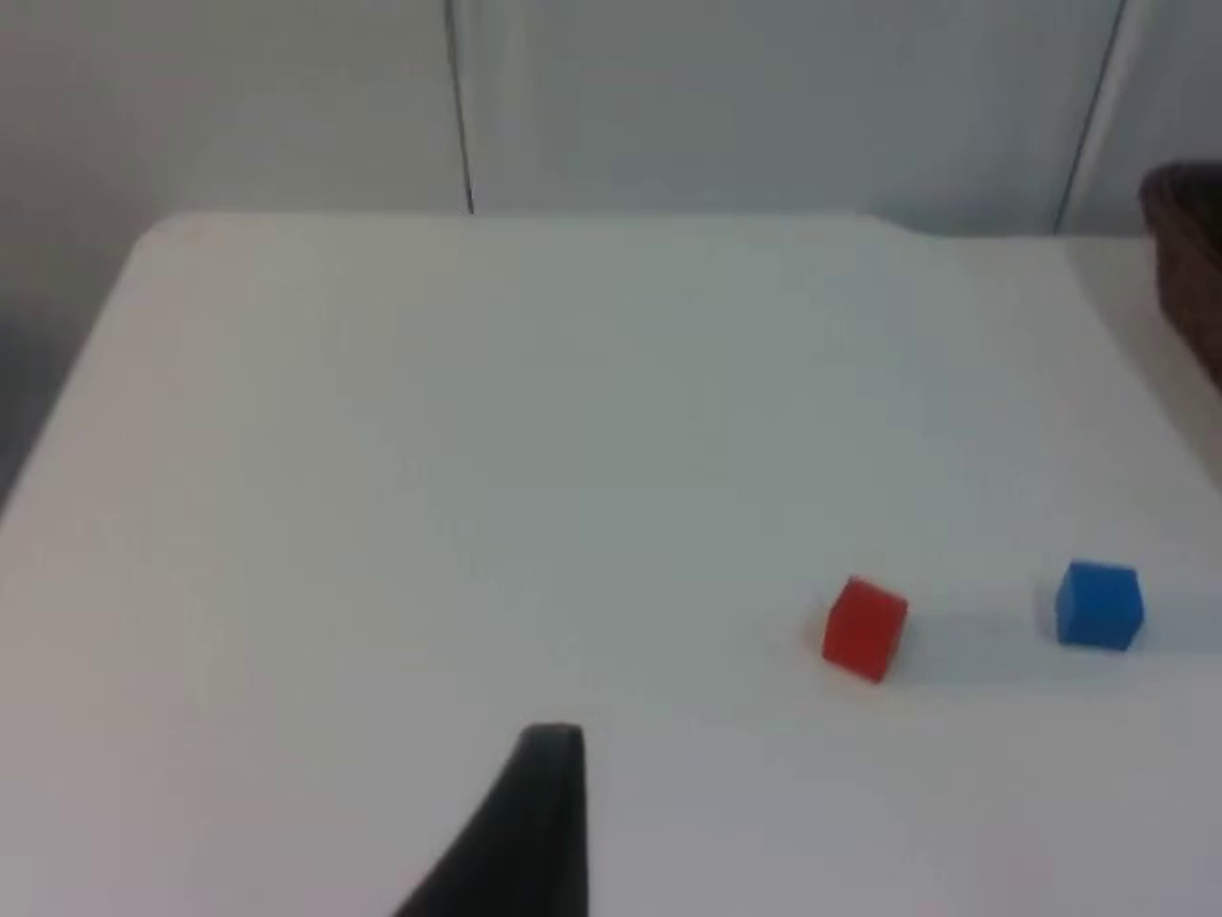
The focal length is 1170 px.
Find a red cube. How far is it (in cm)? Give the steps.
Position in the image: (865, 629)
Edges: (846, 669), (881, 587)
Apparent size = √((881 - 846)² + (669 - 587)²) = 89 px
True size ≈ 4.0 cm
Distance = focal length × true size / apparent size = 1170 × 4.0 / 89 = 52.6 cm
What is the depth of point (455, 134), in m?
0.748
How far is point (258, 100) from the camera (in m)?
0.729
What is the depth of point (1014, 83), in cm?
73.1
